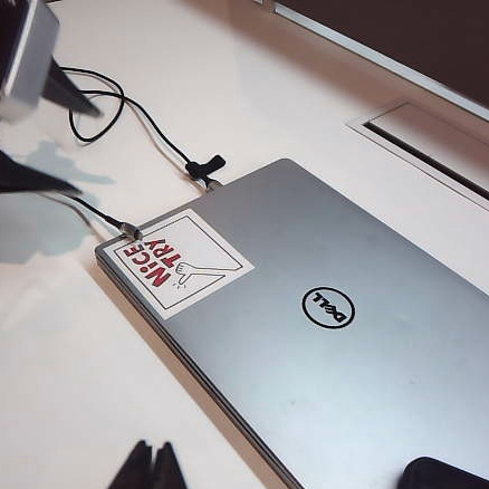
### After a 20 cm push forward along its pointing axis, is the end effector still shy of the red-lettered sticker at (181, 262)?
Yes.

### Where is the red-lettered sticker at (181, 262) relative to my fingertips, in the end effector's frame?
Left by 1.6 cm, then down by 13.4 cm, then forward by 29.4 cm.

